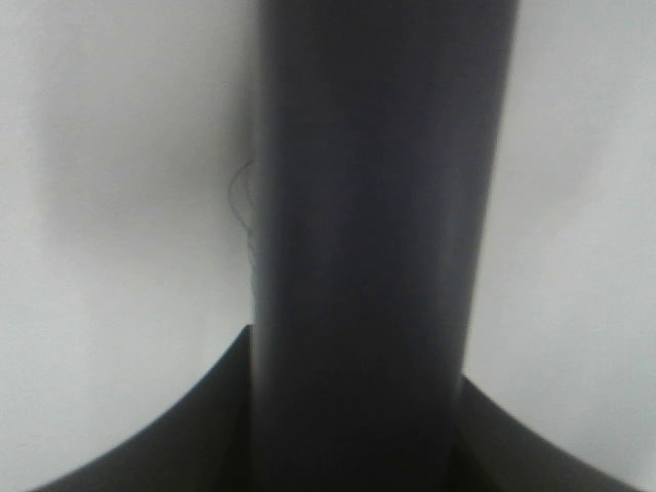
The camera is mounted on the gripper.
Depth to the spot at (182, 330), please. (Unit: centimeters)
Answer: Close to 17.1 centimeters.
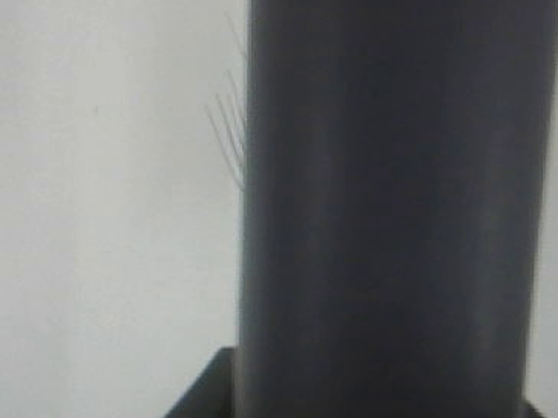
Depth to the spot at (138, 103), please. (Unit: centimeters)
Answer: Close to 25.2 centimeters.
